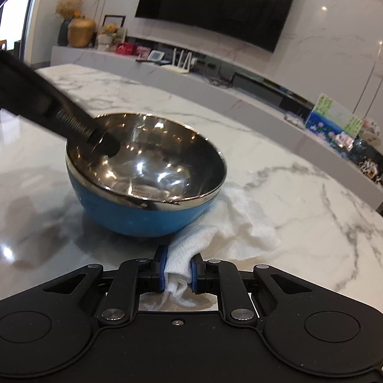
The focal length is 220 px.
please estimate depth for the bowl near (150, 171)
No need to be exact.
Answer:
The camera is 184 millimeters from the bowl near (150, 171).
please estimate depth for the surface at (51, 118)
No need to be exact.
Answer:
The camera is 80 millimeters from the surface at (51, 118).
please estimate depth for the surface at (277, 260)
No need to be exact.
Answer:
The camera is 214 millimeters from the surface at (277, 260).
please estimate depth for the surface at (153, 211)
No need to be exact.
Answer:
The camera is 123 millimeters from the surface at (153, 211).
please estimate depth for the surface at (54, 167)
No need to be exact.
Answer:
The camera is 215 millimeters from the surface at (54, 167).
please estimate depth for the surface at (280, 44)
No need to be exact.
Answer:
The camera is 1210 millimeters from the surface at (280, 44).
